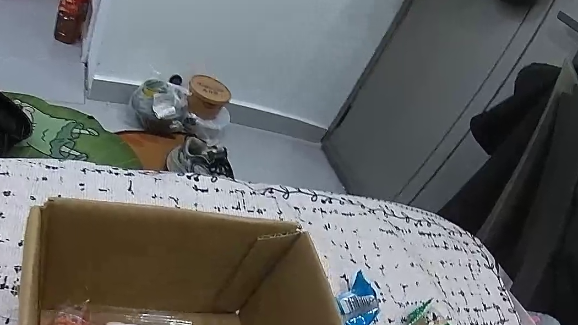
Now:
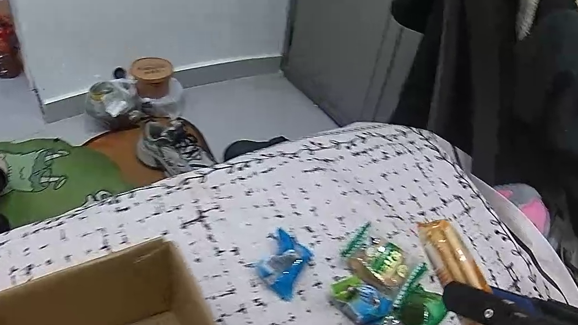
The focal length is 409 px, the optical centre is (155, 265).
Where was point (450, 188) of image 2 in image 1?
[491, 297]
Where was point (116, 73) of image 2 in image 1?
[173, 79]
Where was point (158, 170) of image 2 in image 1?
hidden
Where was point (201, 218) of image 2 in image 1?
hidden
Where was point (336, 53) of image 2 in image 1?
[383, 146]
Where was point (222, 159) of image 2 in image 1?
hidden
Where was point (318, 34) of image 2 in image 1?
[372, 123]
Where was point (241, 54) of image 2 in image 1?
[292, 113]
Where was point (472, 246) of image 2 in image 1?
out of view
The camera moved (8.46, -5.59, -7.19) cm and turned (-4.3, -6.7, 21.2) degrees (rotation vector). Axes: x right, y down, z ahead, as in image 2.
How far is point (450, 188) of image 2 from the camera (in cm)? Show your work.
In image 1: (491, 297)
Lens distortion: too large to triangulate
Depth by eye ~ 40.2 cm
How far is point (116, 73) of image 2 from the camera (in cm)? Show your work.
In image 1: (173, 79)
Lens distortion: too large to triangulate
Depth by eye ~ 124.8 cm
